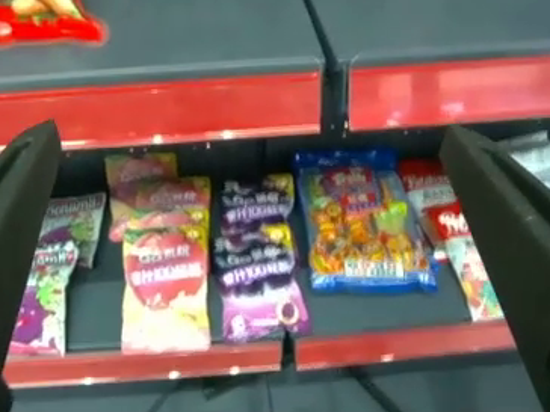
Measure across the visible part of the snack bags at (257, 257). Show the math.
Physical span ≈ 10.9 cm
Edges: (214, 262), (295, 254)
Span in pixels = sqrt((295 - 214)^2 + (262 - 254)^2) = 81 px
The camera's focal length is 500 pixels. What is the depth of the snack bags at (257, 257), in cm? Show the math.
Depth = focal length * physical span / span in pixels = 500 * 10.9 / 81 = 67.3 cm
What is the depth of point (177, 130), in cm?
32.3
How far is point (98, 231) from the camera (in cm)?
70.9
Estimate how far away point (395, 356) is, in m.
0.623
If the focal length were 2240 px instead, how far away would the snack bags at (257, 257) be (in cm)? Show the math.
Depth = focal length * physical span / span in pixels = 2240 * 10.9 / 81 = 301.4 cm
